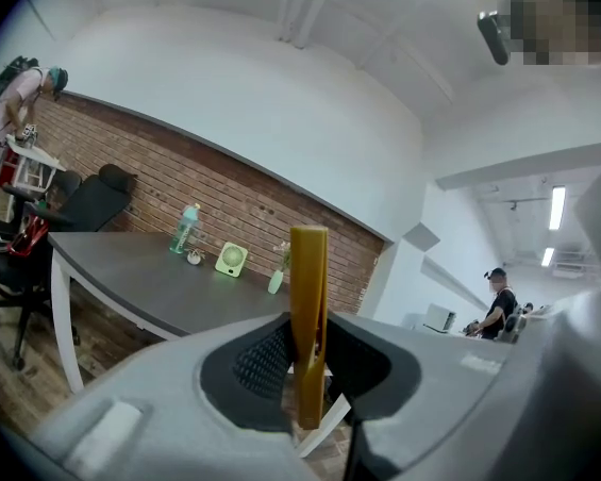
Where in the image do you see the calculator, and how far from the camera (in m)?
(309,271), 0.087 m

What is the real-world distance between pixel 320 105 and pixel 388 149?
0.75 meters

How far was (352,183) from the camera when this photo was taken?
1170 millimetres

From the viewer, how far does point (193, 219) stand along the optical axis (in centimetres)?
75.2

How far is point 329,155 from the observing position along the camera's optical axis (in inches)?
43.57

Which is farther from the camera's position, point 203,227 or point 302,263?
point 203,227

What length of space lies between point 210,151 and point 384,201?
4.760ft

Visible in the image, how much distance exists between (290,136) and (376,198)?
83.7cm

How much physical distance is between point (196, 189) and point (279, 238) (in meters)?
0.69

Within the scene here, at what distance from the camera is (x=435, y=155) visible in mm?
1249

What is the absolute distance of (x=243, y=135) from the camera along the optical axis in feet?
3.05

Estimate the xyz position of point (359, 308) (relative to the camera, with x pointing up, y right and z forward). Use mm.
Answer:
(-641, 541, 1389)

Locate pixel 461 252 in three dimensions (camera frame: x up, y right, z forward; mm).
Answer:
(-203, 2327, 1706)

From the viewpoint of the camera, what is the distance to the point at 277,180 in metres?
1.15

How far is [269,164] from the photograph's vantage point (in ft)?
3.26

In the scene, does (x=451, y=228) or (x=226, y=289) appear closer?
(x=226, y=289)

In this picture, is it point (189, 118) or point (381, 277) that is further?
point (381, 277)

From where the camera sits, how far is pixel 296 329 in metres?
0.10
